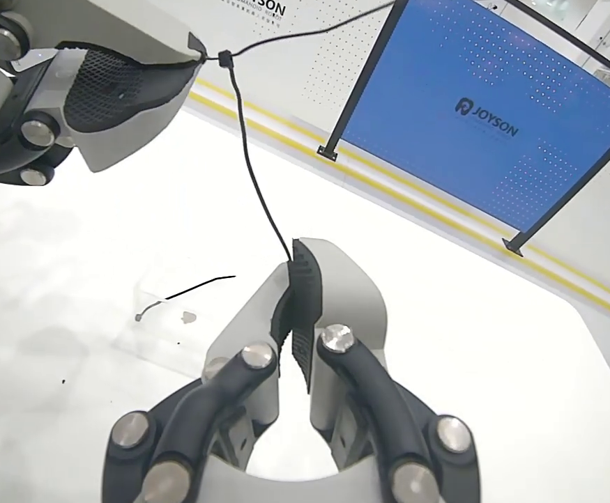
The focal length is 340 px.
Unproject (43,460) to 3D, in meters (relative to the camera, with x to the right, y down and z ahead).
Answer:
(-0.147, 0.118, 0.179)

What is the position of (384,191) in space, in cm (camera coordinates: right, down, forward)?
(44.1, -31.7, 201.1)

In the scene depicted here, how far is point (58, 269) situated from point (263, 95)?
1.983 meters

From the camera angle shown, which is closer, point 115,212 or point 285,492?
point 285,492

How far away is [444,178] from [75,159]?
2.041 meters

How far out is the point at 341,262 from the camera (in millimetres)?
107

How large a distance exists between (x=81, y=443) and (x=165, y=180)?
29.0 centimetres

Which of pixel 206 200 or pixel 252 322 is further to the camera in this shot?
pixel 206 200

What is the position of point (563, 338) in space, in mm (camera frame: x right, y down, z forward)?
(380, 133, 497)

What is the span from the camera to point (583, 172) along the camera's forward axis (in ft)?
6.210

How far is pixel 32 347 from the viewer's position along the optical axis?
21.8 cm

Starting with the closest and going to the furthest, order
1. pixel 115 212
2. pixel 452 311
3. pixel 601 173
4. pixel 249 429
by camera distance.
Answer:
1. pixel 249 429
2. pixel 115 212
3. pixel 452 311
4. pixel 601 173

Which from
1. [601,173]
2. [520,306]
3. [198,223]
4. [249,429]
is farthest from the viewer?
[601,173]

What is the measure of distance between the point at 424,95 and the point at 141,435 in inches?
81.71

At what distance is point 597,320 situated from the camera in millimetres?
1991

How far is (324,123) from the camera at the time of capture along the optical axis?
201.5 centimetres

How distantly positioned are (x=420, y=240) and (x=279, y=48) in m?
1.735

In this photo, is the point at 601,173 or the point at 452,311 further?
the point at 601,173

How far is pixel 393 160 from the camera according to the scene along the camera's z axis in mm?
2060

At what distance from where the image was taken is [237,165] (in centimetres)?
49.8

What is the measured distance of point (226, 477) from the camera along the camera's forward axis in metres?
0.060

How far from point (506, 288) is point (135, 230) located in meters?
0.536

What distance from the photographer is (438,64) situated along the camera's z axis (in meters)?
1.735
